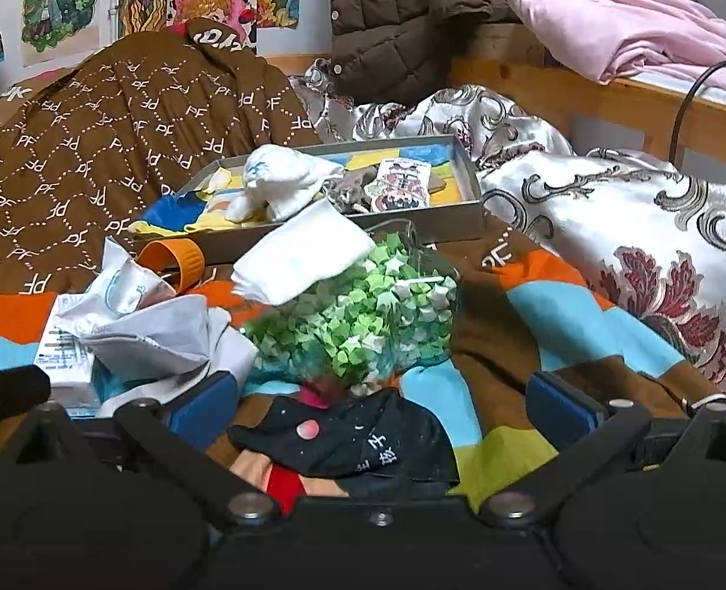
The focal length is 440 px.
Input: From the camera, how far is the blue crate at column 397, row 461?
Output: The camera can't see the blue crate from here.
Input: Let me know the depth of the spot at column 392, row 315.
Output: 0.278 m
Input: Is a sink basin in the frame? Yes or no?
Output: no
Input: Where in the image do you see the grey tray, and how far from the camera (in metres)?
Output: column 464, row 215, 0.366 m
